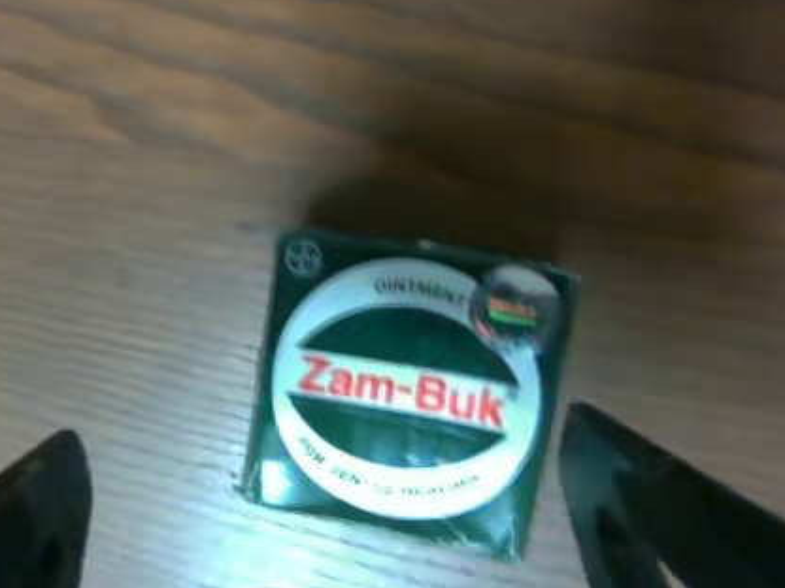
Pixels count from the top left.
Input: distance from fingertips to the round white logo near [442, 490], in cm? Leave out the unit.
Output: 4.6
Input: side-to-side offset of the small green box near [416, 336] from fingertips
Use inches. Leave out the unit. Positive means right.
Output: 0.9
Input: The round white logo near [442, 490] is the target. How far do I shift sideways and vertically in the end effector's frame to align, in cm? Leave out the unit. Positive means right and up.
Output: (2.9, -2.7)
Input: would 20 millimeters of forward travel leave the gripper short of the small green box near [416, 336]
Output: yes
